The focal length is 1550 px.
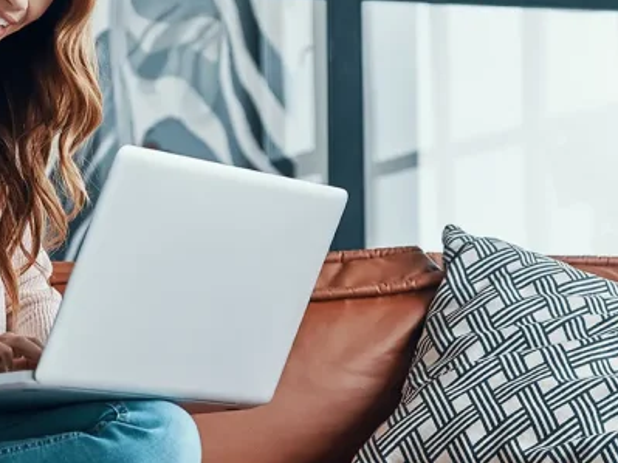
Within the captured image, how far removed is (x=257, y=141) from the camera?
318 centimetres

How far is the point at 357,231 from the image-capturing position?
123 inches

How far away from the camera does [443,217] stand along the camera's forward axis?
3296 millimetres

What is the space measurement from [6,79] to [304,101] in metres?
1.24

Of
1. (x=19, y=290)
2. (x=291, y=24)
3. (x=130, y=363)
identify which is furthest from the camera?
(x=291, y=24)

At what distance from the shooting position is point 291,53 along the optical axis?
3.19 m

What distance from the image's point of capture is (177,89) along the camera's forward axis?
3137mm

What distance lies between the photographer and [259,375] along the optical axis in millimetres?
1651

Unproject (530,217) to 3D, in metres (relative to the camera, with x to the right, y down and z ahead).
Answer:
(0.47, -0.03, 3.36)

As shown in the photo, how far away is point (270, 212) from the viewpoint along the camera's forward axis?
5.09 feet

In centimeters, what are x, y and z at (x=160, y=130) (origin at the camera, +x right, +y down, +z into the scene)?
(-30, -20, 312)

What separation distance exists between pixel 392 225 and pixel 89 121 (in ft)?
4.26

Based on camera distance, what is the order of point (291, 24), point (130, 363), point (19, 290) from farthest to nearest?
point (291, 24) > point (19, 290) > point (130, 363)

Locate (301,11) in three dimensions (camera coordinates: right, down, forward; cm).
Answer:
(-2, -45, 319)

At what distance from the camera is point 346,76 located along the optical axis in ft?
10.5

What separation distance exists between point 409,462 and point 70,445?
0.59 meters

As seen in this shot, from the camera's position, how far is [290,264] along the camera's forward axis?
161 centimetres

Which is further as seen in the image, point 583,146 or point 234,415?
point 583,146

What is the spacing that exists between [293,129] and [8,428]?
161 centimetres

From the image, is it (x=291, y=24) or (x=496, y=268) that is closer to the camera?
(x=496, y=268)

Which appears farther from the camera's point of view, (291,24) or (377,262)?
(291,24)

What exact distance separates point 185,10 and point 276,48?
205 mm

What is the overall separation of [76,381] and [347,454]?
0.76 m
